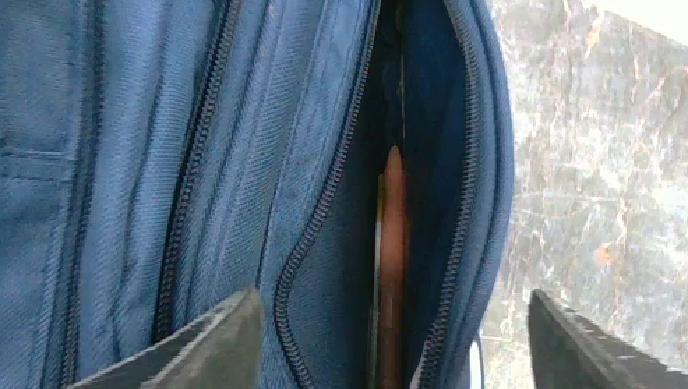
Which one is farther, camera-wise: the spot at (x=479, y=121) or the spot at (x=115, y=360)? The spot at (x=479, y=121) lies farther out.
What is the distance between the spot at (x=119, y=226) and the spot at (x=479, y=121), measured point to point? ~3.9 inches
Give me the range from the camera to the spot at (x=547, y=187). The depth is 21.4 inches.
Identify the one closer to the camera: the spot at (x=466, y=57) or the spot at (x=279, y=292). The spot at (x=279, y=292) is closer.
